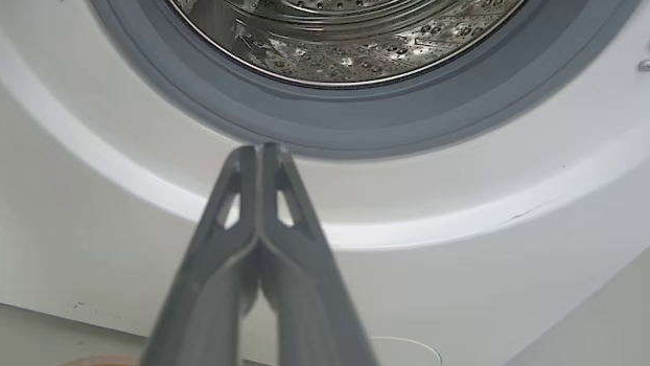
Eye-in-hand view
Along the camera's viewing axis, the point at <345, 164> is 39.0 centimetres out.
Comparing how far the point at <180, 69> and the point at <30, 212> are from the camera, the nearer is the point at <180, 69>.
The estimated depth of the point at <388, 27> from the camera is 69.4 centimetres.
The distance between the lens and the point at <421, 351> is 53.6 centimetres.
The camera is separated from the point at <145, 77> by 33.9 centimetres.
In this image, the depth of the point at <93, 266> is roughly 45.2 centimetres.
